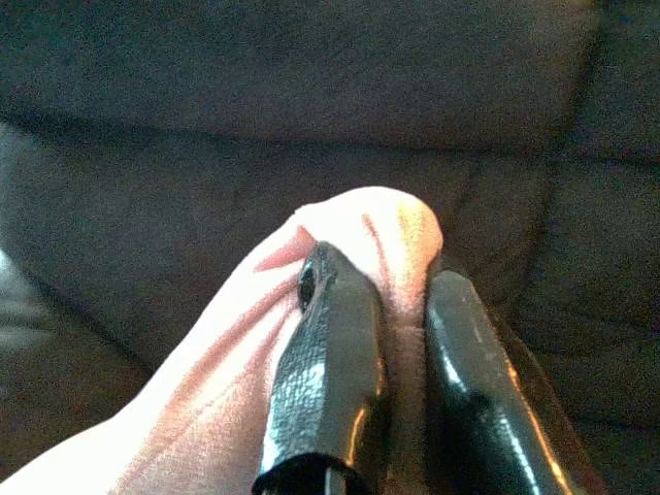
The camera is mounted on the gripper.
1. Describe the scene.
Two shiny black gripper fingers are at a fold of light pink cloth. Behind them is a dark, padded surface with visible seams, possibly a couch. The image is grainy, and the cloth is brightly lit.
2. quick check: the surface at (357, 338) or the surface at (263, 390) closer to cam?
surface at (357, 338)
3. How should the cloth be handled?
Pinch a fold firmly and lift slowly
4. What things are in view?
Pink cloth, black gripper fingers, dark cushioned surface
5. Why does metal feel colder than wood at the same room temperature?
Metal conducts heat away from your skin faster than wood does.
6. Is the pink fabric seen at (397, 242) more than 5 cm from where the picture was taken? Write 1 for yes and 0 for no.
1
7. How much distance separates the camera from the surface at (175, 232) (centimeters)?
45.3
